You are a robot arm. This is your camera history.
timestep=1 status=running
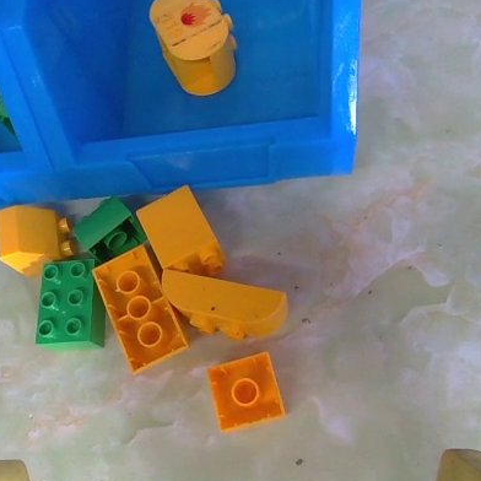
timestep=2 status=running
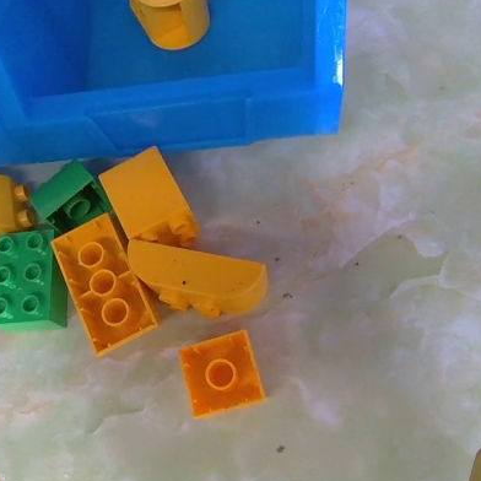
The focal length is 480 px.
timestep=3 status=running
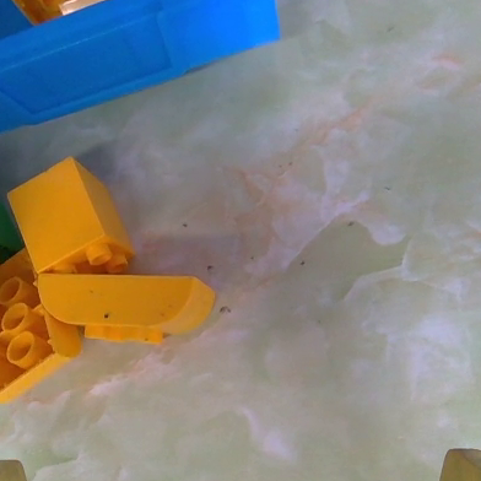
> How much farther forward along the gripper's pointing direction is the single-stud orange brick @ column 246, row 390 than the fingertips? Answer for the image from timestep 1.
4.8 in
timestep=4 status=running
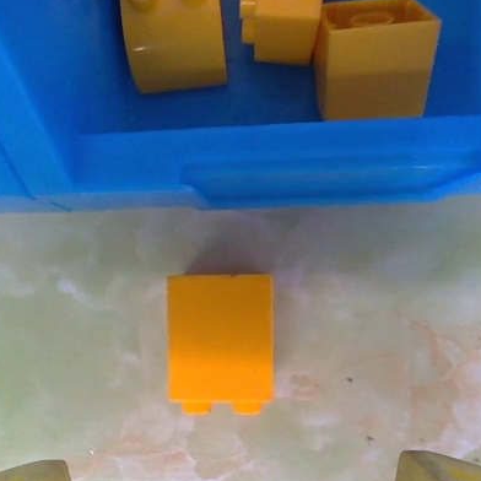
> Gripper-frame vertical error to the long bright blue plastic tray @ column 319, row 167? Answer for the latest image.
Up by 2.0 in
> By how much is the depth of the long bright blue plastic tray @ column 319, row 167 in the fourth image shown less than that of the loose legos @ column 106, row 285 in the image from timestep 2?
4.5 in
